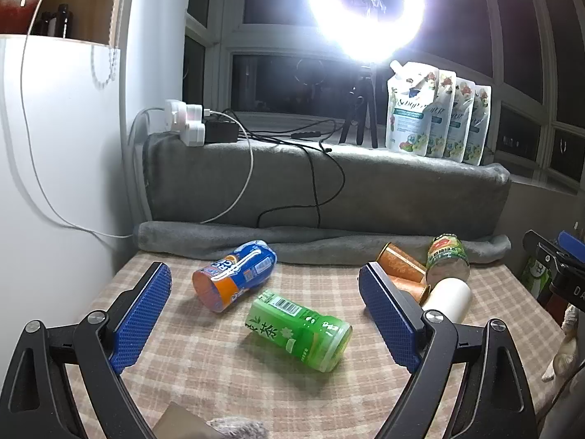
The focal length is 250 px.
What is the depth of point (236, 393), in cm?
20.5
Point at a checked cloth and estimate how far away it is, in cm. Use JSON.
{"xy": [208, 382], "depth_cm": 21.5}
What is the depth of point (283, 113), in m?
1.16
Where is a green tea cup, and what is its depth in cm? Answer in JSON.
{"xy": [298, 328], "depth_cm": 24.3}
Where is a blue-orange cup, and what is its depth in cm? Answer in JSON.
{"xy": [234, 276], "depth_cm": 32.3}
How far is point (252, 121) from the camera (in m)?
1.13
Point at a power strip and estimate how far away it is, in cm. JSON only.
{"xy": [188, 122], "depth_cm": 41.7}
